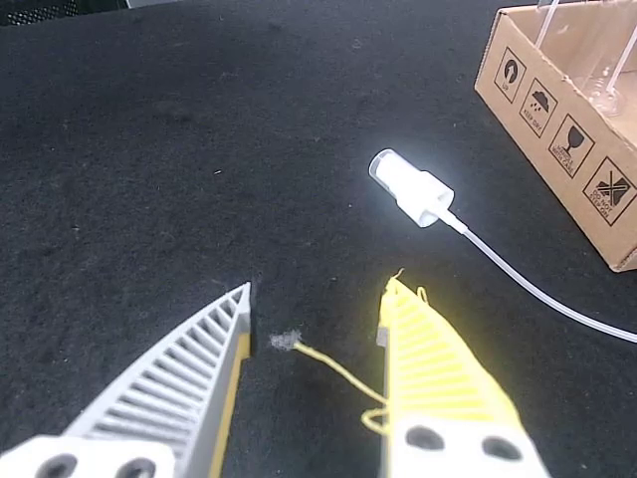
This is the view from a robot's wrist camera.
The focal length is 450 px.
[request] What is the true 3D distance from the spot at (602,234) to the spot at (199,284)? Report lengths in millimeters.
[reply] Roughly 180 mm.
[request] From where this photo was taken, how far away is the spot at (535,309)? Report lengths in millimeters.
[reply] Roughly 192 mm.
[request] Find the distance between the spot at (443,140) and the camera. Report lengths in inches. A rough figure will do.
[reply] Roughly 10 in.
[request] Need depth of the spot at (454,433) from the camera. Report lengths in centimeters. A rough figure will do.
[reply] Roughly 8 cm.
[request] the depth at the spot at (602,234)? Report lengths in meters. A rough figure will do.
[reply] Roughly 0.20 m.
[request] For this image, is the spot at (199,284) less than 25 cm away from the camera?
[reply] Yep.
